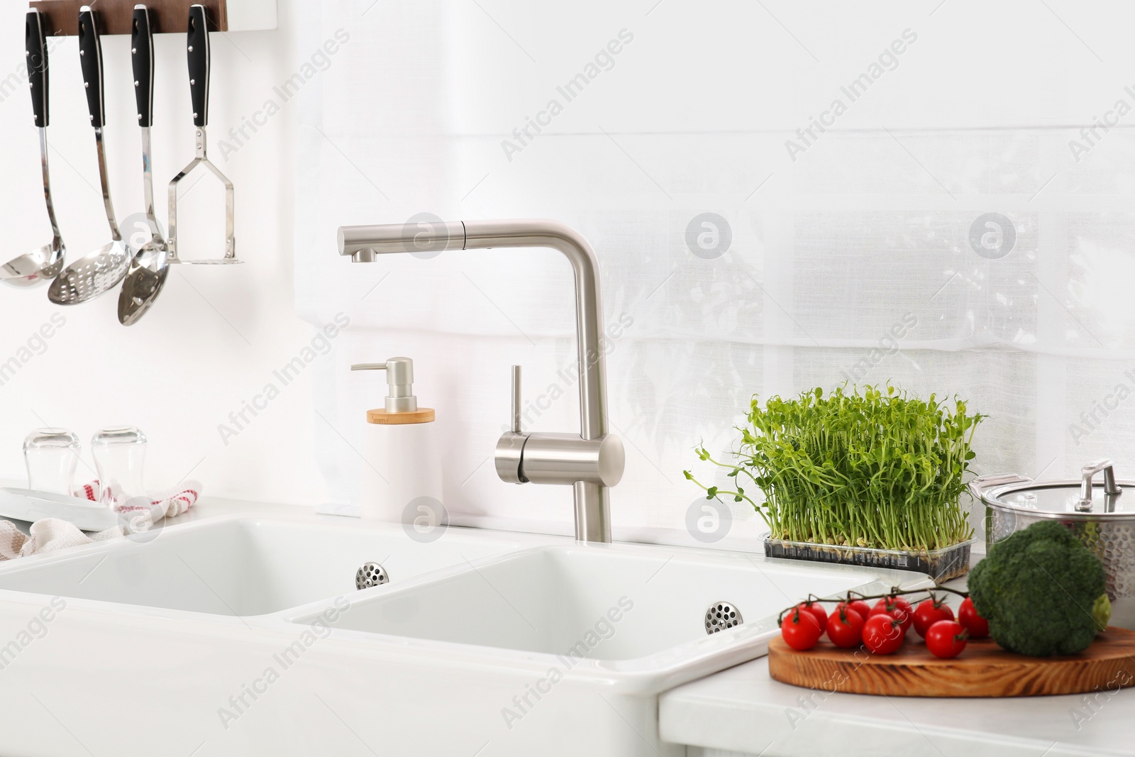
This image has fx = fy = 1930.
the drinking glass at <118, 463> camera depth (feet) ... 7
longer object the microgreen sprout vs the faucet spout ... faucet spout
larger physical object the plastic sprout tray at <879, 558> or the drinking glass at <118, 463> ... plastic sprout tray
